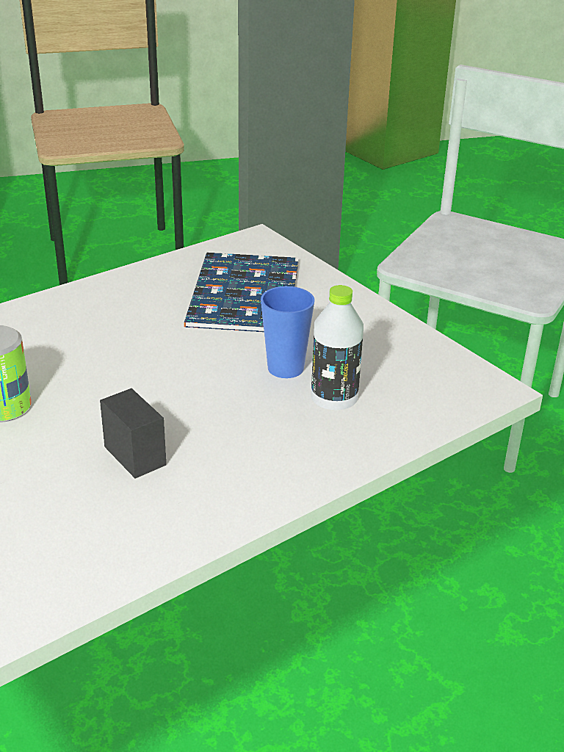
### How far away from the viewer does the surface at (4, 406) sit?
a. 0.8 feet b. 2.5 feet c. 4.2 feet d. 1.4 feet
c

### Tell me if the book at (236, 290) is nearer to the camera than 9 feet.
a. Yes b. No
a

### What's the z-distance of the bottle at (337, 352) from the camera?
a. 4.2 feet b. 6.9 feet c. 2.6 feet
a

### Compute the depth of the box at (134, 432) in camera coordinates.
a. 3.9 feet b. 2.5 feet c. 6.0 feet
a

### Would you say the surface at (15, 102) or the cup at (286, 329) is farther from the camera?
a. the surface at (15, 102) b. the cup at (286, 329)
a

### Which is the far one, the surface at (87, 69) or the surface at (121, 408)?
a. the surface at (121, 408) b. the surface at (87, 69)
b

